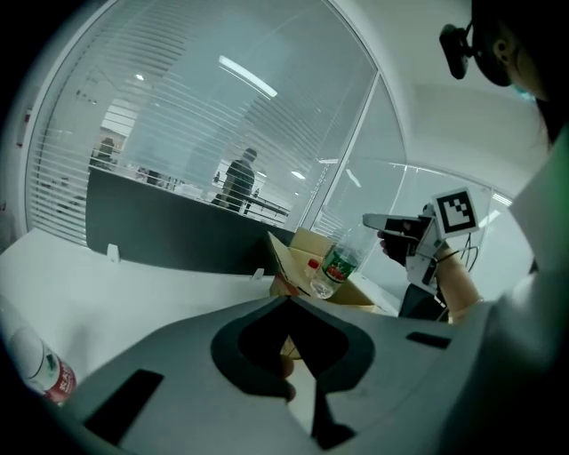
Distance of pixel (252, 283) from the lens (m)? 0.523 m
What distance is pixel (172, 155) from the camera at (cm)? 30.6 cm
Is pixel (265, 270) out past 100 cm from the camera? no
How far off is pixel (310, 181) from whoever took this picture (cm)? 62.4 cm
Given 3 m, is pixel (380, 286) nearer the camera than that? yes
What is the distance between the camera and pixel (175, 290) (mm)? 303 mm
